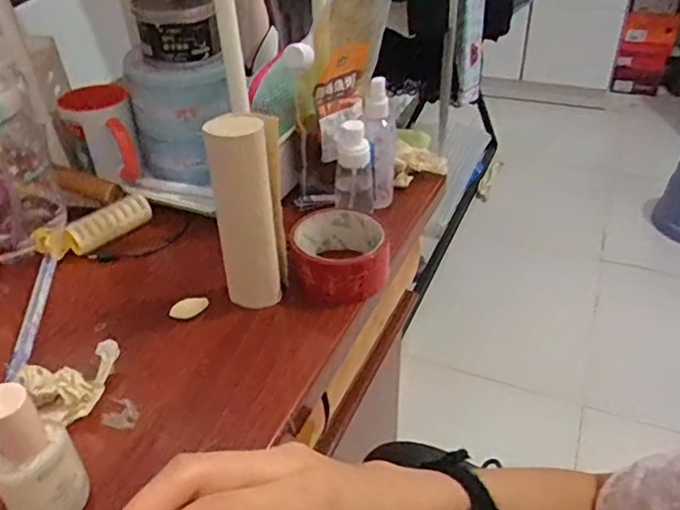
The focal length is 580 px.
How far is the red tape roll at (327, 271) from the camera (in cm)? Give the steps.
Endpoints: (289, 254), (390, 254)
Real size ≈ 9.3 cm
Apparent size = 390 − 289 = 101 px
Distance from the camera = focal length × real size / apparent size = 580 × 9.3 / 101 = 53.4 cm
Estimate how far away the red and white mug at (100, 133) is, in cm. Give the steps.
Endpoints: (100, 84), (118, 184)
Real size ≈ 12.0 cm
Apparent size = √((118 − 100)² + (184 − 84)²) = 102 px
Distance from the camera = focal length × real size / apparent size = 580 × 12.0 / 102 = 68.2 cm
